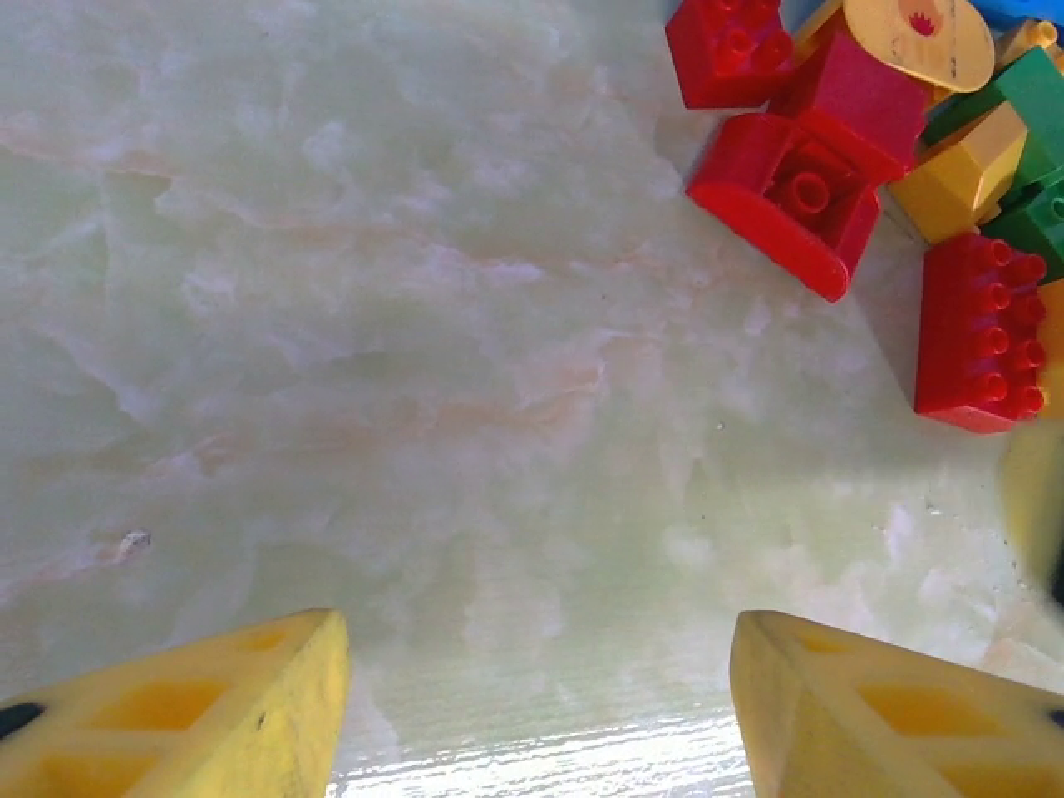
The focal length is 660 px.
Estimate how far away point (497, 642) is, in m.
0.17
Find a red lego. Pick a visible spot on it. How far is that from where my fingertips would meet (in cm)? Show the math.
Where the fingertips would meet: at (539, 602), depth ≈ 9.5 cm
Red lego: at (985, 311), depth ≈ 21.8 cm
Forward = object depth - fingertip depth = 21.8 - 9.5 = 12.3 cm
Right of the fingertips ≈ 15.1 cm
Down from the fingertips ≈ -5.9 cm
Straight-line distance = sqrt(forward^2 + right^2 + down^2) = sqrt(12.3^2 + 15.1^2 + (-5.9)^2) = 20.3 cm
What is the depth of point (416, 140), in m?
0.19
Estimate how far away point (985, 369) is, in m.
0.21
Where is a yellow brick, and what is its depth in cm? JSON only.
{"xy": [966, 173], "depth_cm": 21.7}
